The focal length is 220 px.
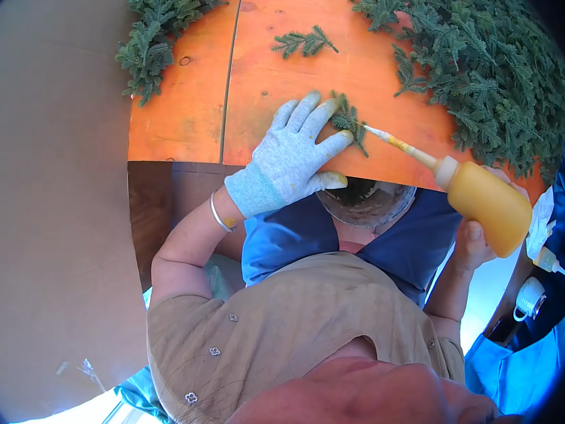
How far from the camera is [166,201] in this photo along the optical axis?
697 mm

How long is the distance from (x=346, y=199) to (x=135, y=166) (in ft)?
2.112

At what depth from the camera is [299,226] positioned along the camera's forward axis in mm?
453

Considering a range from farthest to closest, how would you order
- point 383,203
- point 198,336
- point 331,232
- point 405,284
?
point 383,203 → point 331,232 → point 405,284 → point 198,336

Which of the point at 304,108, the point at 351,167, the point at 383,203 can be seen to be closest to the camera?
the point at 304,108

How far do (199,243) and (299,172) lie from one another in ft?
0.559

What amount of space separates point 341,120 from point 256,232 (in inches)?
11.54

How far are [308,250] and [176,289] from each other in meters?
0.267

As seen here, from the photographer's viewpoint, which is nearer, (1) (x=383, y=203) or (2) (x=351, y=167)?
(2) (x=351, y=167)

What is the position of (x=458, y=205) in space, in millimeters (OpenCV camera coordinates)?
(149, -5, 139)

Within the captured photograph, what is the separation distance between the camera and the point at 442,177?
0.148 meters

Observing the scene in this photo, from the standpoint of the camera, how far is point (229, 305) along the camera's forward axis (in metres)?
0.250

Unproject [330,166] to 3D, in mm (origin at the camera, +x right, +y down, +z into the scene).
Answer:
(62, -57, 270)

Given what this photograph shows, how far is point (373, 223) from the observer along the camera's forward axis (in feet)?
1.613

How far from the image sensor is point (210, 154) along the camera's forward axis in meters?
0.293

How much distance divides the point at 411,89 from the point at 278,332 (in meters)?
0.347

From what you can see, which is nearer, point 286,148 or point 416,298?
point 286,148

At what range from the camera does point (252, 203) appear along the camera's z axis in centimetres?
25.3

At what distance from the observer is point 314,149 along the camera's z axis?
0.770ft

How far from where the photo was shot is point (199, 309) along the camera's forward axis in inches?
8.89

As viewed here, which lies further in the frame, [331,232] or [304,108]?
[331,232]

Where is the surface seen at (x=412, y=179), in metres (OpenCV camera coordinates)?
(0.185, -0.044, 0.266)

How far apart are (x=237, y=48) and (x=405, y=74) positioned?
0.242 metres
